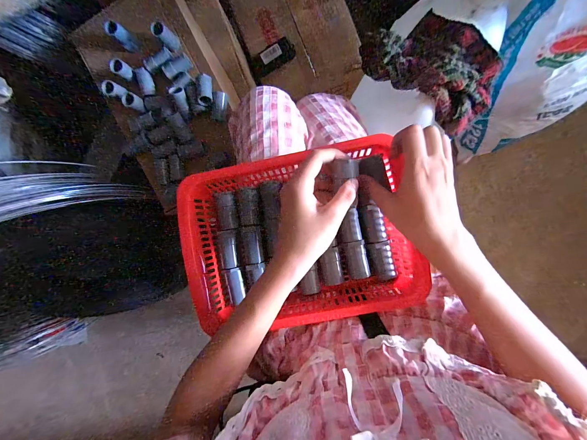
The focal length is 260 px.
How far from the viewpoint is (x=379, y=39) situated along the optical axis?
405 millimetres

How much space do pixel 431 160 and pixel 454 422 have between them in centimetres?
21.2

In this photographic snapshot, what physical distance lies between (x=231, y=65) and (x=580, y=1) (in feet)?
2.007

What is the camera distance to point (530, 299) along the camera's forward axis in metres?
0.888

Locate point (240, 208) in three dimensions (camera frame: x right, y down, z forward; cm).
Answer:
(-7.2, -1.5, 35.9)

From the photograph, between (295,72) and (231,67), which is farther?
(295,72)

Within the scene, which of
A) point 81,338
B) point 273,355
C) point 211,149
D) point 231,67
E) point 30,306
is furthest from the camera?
point 81,338

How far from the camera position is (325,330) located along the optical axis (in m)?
0.323

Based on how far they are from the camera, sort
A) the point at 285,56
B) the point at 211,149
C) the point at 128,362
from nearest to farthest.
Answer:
the point at 211,149 → the point at 285,56 → the point at 128,362

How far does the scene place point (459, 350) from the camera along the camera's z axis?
299mm

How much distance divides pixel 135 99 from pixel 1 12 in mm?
215

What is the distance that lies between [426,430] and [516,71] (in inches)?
26.56

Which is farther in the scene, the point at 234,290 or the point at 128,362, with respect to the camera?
the point at 128,362

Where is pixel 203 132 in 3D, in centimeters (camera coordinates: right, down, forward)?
(-17.9, -17.5, 52.0)

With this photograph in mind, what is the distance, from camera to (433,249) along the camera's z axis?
10.31 inches

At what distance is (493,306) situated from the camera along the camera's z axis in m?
0.252

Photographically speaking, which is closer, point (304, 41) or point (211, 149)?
point (211, 149)

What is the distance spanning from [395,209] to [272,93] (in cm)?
24.9

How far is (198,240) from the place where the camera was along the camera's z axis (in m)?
0.328

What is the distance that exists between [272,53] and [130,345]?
126.6 cm

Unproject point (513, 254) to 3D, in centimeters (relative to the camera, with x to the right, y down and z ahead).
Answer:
(74.7, 11.6, 88.9)

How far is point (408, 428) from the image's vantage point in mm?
197

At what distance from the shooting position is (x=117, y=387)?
1131 millimetres
